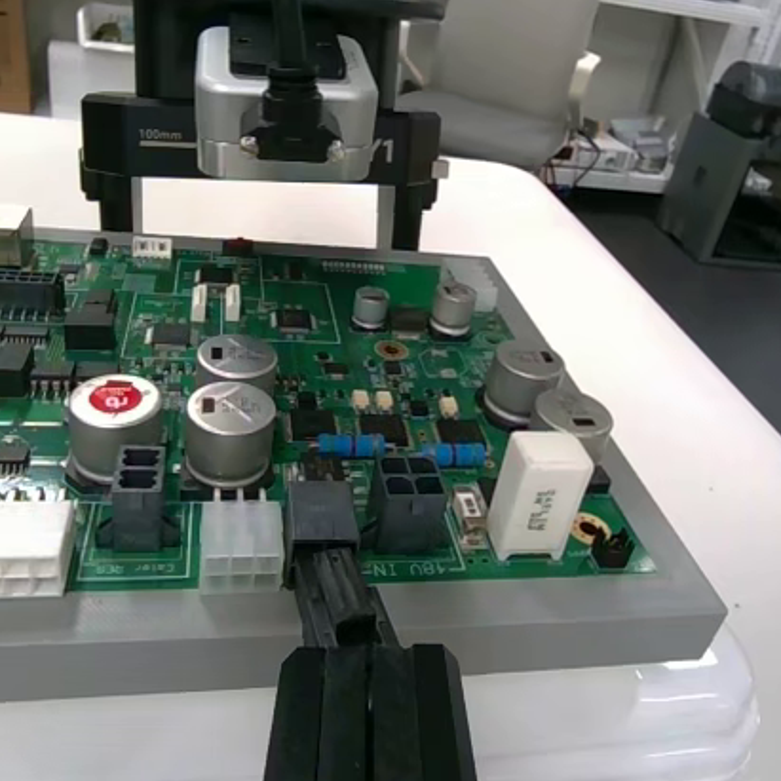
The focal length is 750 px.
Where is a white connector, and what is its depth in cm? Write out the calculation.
Position in the image: (242, 548)
Edge pixels: (237, 496), (243, 589)
Apparent span = √((243 − 237)² + (589 − 496)²) = 93 px
Actual span ≈ 1.7 cm
Depth = focal length × actual span ÷ apparent span = 750 × 1.7 ÷ 93 = 13.7 cm
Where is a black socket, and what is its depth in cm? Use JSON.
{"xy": [316, 504], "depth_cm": 13.2}
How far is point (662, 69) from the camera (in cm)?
336.3
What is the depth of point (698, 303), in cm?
255.7
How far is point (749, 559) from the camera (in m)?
0.375
